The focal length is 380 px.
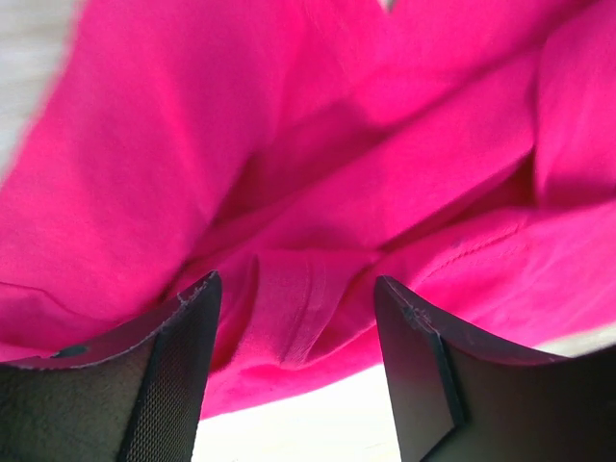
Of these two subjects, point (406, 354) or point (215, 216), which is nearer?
point (406, 354)

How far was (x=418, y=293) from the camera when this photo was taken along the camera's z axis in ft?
0.532

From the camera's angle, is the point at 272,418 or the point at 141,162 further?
the point at 272,418

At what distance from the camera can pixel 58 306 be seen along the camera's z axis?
158mm

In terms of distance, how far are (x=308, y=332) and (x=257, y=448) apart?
14.6cm

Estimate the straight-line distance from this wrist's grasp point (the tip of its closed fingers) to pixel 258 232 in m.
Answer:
0.027

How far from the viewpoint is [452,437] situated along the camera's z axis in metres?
0.075

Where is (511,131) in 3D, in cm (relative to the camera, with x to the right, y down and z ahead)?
(8.2, -4.1, 15.1)

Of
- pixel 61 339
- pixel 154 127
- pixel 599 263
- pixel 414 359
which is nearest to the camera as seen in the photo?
pixel 414 359

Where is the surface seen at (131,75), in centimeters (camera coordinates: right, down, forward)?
(-6.3, -5.6, 13.2)

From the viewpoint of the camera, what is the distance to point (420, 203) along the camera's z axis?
155mm

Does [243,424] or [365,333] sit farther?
[243,424]

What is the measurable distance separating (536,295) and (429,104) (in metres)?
0.117

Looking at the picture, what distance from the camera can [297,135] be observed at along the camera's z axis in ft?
0.526

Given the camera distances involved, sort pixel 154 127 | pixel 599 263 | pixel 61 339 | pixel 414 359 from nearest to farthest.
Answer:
pixel 414 359
pixel 154 127
pixel 61 339
pixel 599 263

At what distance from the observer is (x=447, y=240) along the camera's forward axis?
15.4cm

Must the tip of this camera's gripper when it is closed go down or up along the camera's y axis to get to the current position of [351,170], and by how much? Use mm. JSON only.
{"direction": "up", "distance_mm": 43}

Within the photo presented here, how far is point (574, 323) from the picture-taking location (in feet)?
0.715

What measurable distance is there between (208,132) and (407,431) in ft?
0.399

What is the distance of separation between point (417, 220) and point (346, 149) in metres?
0.043

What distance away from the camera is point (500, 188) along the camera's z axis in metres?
0.166

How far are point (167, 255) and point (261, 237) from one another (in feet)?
0.131

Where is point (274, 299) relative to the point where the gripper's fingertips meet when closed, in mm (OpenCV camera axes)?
(-10, 8, -3)

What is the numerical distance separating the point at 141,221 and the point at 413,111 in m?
0.121

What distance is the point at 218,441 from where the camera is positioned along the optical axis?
0.238m

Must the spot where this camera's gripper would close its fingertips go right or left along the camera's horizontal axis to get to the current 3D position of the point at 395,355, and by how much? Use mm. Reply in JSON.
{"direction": "right", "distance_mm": 30}

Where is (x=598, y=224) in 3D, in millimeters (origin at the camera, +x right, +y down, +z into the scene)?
(132, -4, 171)
